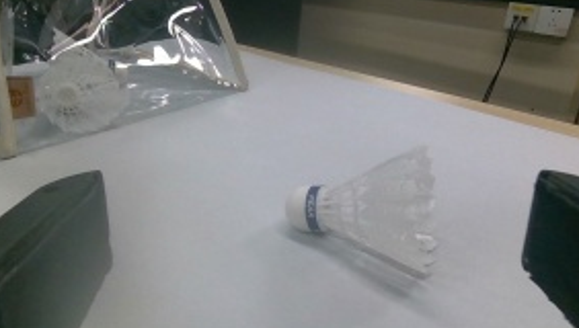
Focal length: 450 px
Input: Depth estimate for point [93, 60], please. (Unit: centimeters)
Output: 36 cm
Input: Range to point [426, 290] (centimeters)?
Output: 22 cm
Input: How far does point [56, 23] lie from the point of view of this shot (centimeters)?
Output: 35 cm
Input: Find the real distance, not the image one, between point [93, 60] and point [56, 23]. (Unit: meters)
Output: 0.04 m
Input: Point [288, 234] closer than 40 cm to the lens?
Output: yes
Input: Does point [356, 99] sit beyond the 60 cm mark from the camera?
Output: no
